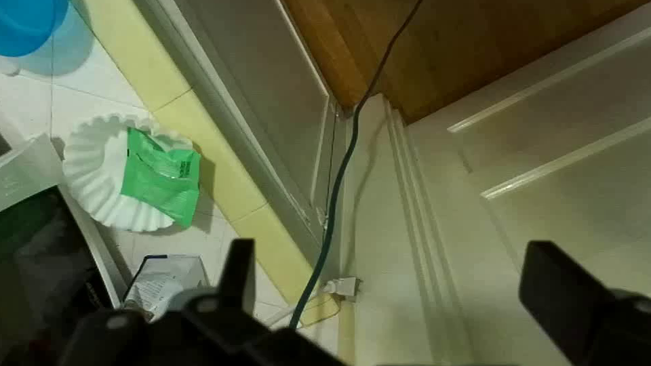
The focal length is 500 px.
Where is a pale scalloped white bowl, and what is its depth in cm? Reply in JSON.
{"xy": [91, 173], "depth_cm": 56.1}
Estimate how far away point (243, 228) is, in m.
0.597
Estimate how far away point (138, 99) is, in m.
0.537
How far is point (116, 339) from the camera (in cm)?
10.1
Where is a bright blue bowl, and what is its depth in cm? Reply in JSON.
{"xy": [8, 7], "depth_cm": 50.3}
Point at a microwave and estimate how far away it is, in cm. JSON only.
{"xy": [5, 285], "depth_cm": 48.0}
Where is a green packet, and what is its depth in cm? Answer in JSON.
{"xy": [161, 176], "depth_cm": 54.1}
